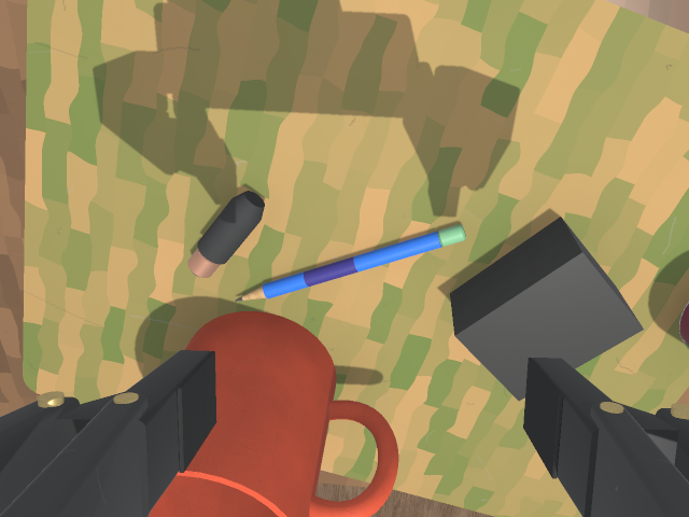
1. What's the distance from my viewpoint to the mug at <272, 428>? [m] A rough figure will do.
0.23 m
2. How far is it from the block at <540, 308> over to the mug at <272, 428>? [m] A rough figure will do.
0.13 m
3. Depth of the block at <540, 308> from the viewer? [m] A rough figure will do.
0.23 m
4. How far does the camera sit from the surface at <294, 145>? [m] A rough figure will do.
0.24 m
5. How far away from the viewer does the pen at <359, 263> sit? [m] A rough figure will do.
0.26 m
